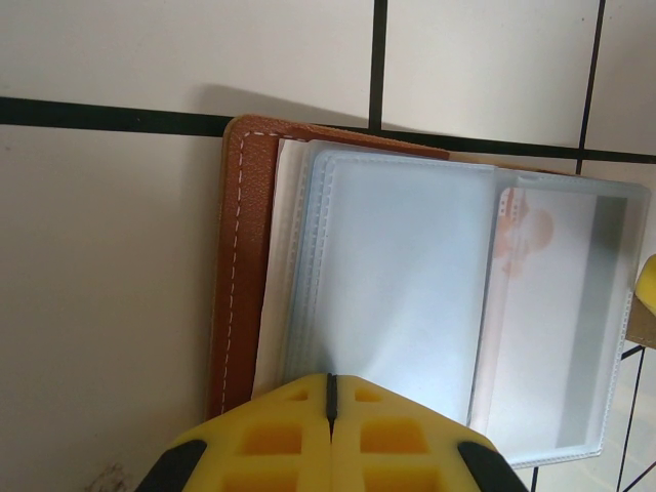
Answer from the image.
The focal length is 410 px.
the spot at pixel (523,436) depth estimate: 0.131m.
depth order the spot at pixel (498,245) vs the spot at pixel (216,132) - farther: The spot at pixel (498,245).
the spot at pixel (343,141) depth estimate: 0.086m.
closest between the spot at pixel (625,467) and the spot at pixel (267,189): The spot at pixel (267,189).
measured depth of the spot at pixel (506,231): 0.114m.
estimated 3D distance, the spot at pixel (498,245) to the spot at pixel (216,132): 0.081m.
